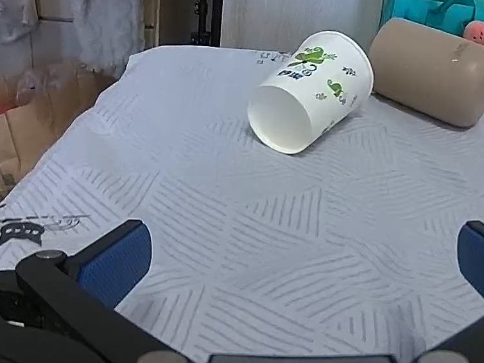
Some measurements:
Prompt: will need to grip the white paper cup, how wide is it
Give it in cm.
Response: 5.5 centimetres

Prompt: Estimate the camera's range to the table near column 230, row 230. Give it in cm.
Response: 24.1 centimetres

Prompt: What's the overall length of the white paper cup, in cm?
Response: 9.9 centimetres

